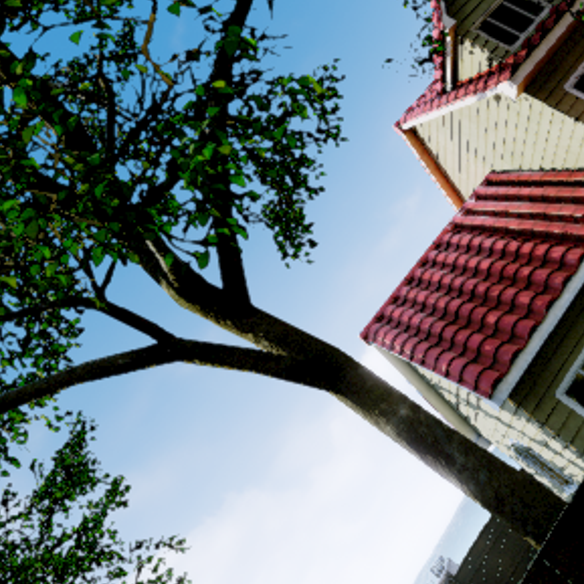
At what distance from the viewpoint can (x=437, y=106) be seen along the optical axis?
14404 mm

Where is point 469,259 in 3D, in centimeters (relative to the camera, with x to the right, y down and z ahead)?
(387, -68, 1363)

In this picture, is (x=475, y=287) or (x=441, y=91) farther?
(x=441, y=91)

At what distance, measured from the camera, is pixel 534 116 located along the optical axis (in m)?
12.3

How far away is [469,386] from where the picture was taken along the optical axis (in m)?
11.2

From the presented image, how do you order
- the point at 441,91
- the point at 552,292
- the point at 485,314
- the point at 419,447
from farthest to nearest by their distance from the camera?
the point at 441,91 → the point at 485,314 → the point at 552,292 → the point at 419,447

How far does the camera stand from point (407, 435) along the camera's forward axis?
8432 millimetres

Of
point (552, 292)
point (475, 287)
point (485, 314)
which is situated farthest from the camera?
point (475, 287)

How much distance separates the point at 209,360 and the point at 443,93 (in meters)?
9.25

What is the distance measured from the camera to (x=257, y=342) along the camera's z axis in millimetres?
9529

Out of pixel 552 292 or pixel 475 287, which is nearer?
pixel 552 292

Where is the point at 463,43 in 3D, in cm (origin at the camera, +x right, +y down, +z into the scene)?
(366, -529, 1281)

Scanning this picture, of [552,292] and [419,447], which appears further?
[552,292]

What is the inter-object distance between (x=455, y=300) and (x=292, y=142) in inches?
347

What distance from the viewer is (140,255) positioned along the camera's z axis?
10.2 meters

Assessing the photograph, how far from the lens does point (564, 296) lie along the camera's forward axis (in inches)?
429

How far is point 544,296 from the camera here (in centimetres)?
1105

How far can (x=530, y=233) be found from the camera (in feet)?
41.7

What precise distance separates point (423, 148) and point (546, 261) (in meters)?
6.67

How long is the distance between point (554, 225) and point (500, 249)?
1331 millimetres

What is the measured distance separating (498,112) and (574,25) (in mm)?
2423

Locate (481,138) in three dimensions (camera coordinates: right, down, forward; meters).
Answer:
(4.55, -3.64, 14.62)

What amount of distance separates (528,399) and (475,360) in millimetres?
1107
